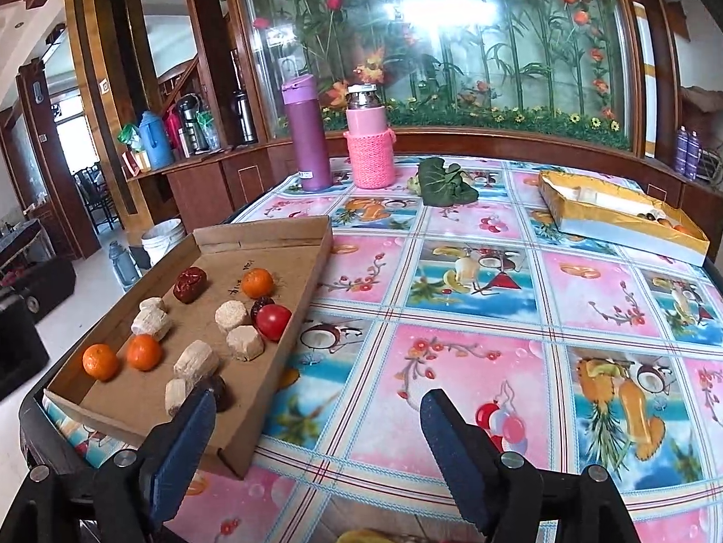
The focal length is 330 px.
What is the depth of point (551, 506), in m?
0.054
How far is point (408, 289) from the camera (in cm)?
29.9
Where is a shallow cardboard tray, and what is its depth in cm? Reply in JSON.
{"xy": [128, 406], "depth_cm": 23.2}
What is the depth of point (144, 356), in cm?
25.2
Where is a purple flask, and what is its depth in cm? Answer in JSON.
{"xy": [299, 91], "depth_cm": 48.0}
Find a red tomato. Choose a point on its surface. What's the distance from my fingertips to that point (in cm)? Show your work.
Where the fingertips would meet: at (319, 394), depth ≈ 12.9 cm
Red tomato: at (272, 319), depth ≈ 25.6 cm
Forward = object depth − fingertip depth = 25.6 − 12.9 = 12.7 cm
Right of the fingertips ≈ -3.6 cm
Down from the fingertips ≈ -2.4 cm
Total distance = √(forward² + right² + down²) = √(12.7² + (-3.6)² + (-2.4)²) = 13.4 cm
